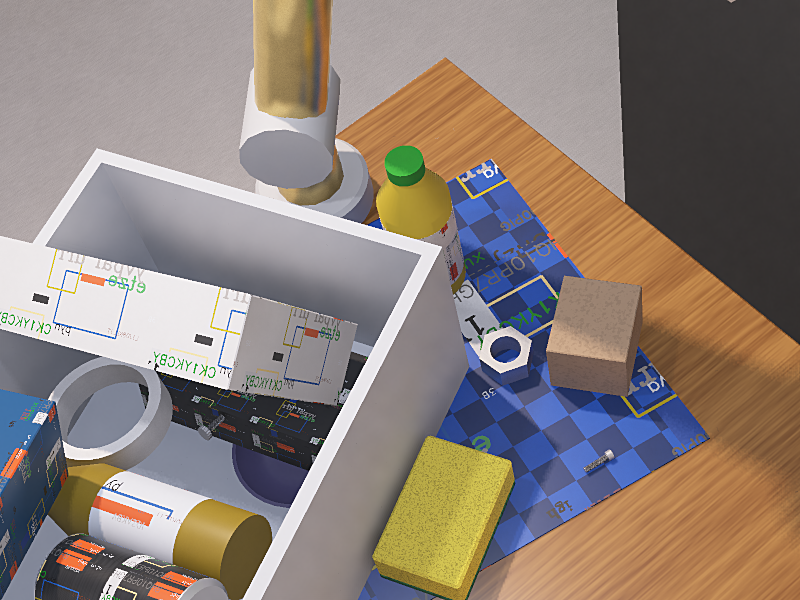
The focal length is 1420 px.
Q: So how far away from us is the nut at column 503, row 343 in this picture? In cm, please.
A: That's 115.2 cm.
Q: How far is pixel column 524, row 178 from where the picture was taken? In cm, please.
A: Roughly 125.5 cm.
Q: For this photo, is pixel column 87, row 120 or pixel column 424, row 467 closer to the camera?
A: pixel column 424, row 467
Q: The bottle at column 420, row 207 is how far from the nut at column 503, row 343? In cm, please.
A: Roughly 13.7 cm in a straight line.
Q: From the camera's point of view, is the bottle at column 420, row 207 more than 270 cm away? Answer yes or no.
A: No
